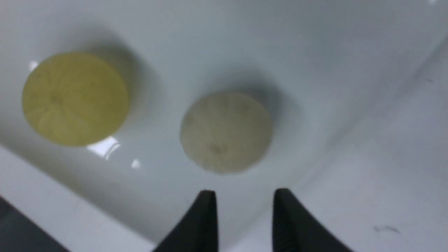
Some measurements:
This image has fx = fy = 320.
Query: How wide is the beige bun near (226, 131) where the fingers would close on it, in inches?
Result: 2
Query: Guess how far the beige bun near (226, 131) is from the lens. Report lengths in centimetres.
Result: 19
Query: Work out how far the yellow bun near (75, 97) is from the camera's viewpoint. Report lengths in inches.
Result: 7
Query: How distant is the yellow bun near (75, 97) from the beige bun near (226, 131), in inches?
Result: 4
